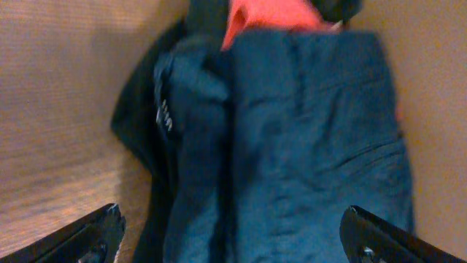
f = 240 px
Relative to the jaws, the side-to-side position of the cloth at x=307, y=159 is 5 cm right.
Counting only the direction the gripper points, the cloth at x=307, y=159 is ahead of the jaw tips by 6 cm.
